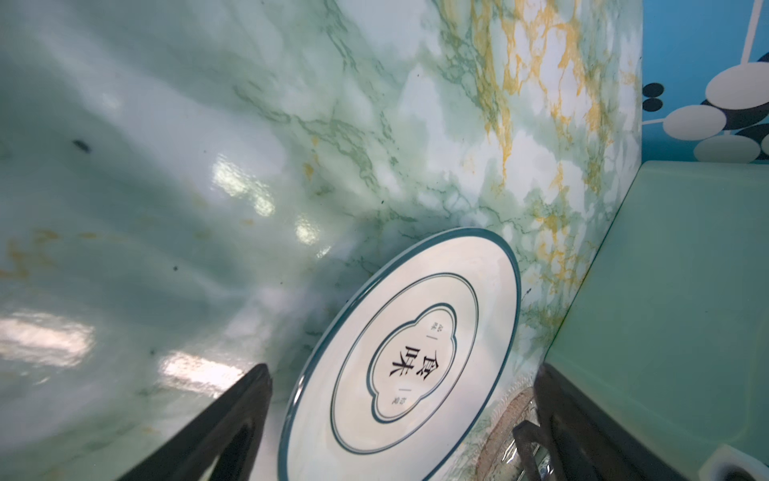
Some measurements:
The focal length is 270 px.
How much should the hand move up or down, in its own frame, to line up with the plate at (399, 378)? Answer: The gripper's vertical error to the plate at (399, 378), expressed in its own frame, is 3 inches down.
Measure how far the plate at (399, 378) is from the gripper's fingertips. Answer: The fingertips are 3 inches from the plate at (399, 378).
